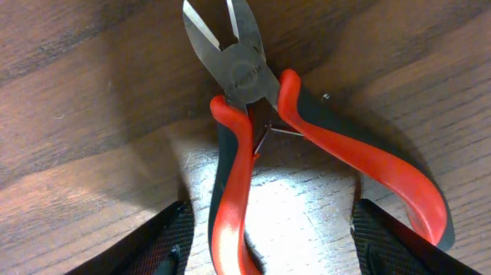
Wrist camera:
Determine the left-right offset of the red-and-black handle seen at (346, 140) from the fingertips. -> Roughly 0.022 m right.
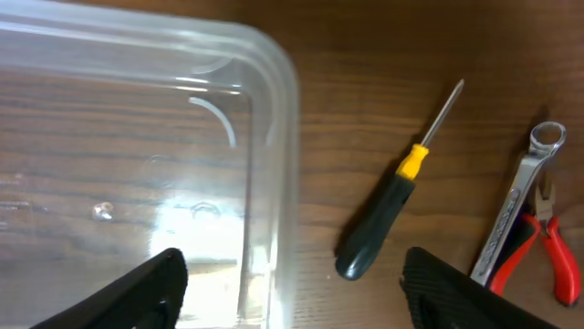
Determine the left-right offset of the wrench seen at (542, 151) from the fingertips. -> Roughly 0.173 m right.
